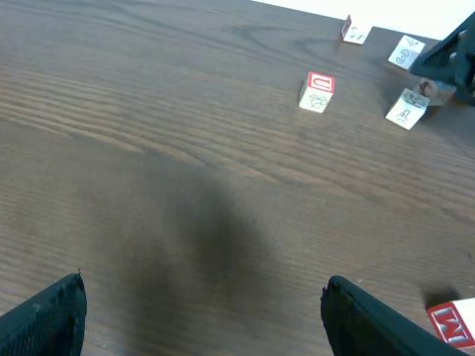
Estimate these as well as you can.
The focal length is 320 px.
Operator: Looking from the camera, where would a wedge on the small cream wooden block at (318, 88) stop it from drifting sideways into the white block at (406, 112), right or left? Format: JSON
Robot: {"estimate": "right"}
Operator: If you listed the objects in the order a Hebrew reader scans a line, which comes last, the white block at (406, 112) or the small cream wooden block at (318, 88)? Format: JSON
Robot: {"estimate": "the small cream wooden block"}
